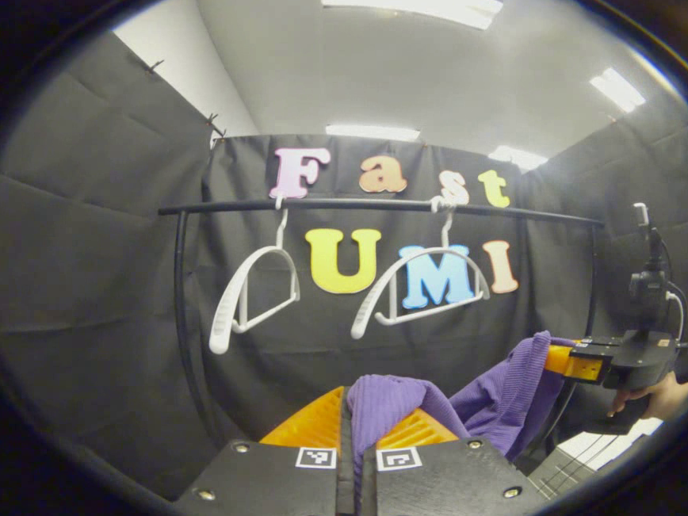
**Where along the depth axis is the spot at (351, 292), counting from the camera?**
approx. 0.999m

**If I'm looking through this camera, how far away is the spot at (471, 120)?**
approx. 2.275m

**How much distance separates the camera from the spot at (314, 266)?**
approx. 1.024m

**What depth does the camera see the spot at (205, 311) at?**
approx. 0.964m

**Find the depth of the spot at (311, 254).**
approx. 1.032m

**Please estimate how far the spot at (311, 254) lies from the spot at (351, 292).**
approx. 0.243m

